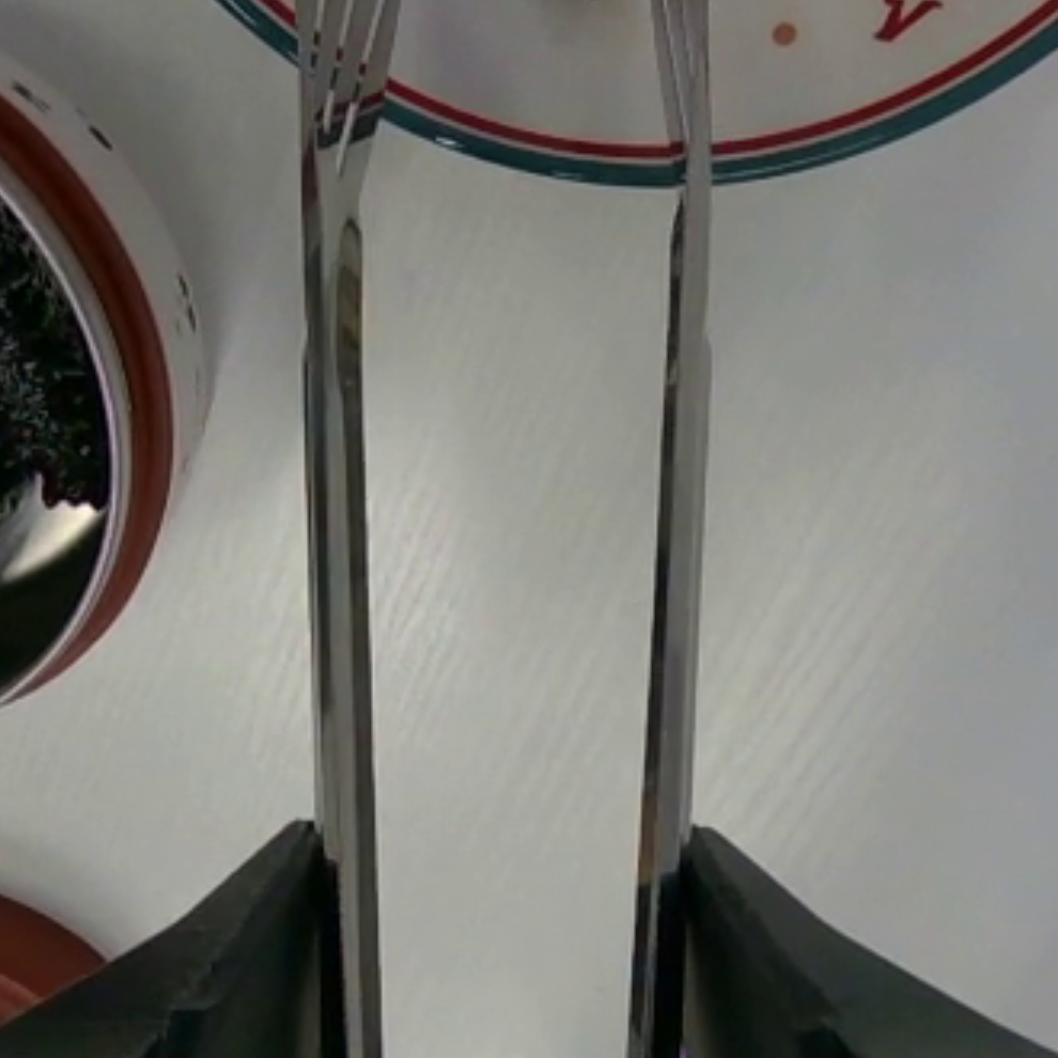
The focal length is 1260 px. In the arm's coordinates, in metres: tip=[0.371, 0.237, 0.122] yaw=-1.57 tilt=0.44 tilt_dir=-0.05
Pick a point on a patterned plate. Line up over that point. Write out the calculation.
Patterned plate: pixel (867, 11)
Going straight down, the gripper lands at: (490, 542)
Error right in the picture ≈ 0.061 m
Error up in the picture ≈ 0.093 m
Picture right, in the arm's axes = (cos(yaw), sin(yaw)) = (cos(-1.57), sin(-1.57)) = (0.001, -1.000)
Picture up, in the arm's axes = (-sin(yaw), cos(yaw)) = (1.000, 0.001)
Move = error right × picture right + error up × picture up = 0.061 × (0.001, -1.000) + 0.093 × (1.000, 0.001) = (0.093, -0.061) m
New position = tip + move = (0.371, 0.237) + (0.093, -0.061) = (0.464, 0.176) m
Distance to move = √(0.093² + (-0.061)²) = 0.111 m
Lined up before moving (within 0.02 m)? 0.111 ≥ 0.02, so no
